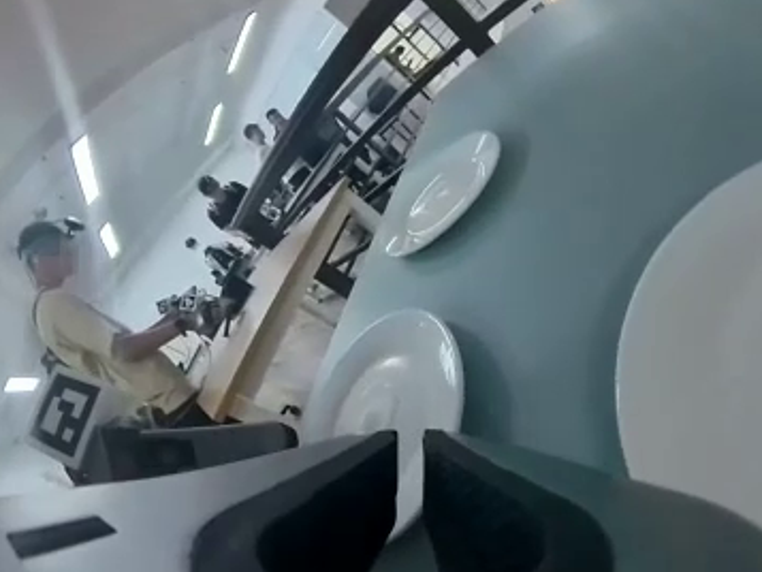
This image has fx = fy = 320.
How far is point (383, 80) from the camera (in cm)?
318.7
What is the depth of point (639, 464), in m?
0.077
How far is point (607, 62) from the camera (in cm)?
21.8
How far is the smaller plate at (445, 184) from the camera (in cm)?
30.9
